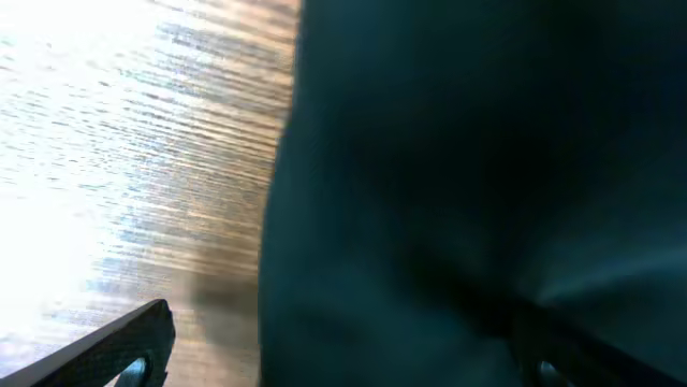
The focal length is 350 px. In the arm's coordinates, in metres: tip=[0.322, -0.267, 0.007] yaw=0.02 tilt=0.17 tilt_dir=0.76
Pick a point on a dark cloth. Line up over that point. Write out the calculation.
Dark cloth: pixel (480, 167)
Spot straight below the gripper: (336, 293)
Error right in the image ≈ 0.039 m
Error up in the image ≈ 0.039 m
Image right, in the arm's axes = (cos(yaw), sin(yaw)) = (cos(0.02), sin(0.02)) = (1.000, 0.020)
Image up, in the arm's axes = (-sin(yaw), cos(yaw)) = (-0.020, 1.000)
Move = error right × image right + error up × image up = 0.039 × (1.000, 0.020) + 0.039 × (-0.020, 1.000) = (0.038, 0.040) m
New position = tip + move = (0.322, -0.267) + (0.038, 0.040) = (0.360, -0.227) m
Distance to move = √(0.038² + 0.040²) = 0.055 m
Already lined up (within 0.02 m)? 0.055 ≥ 0.02, so no
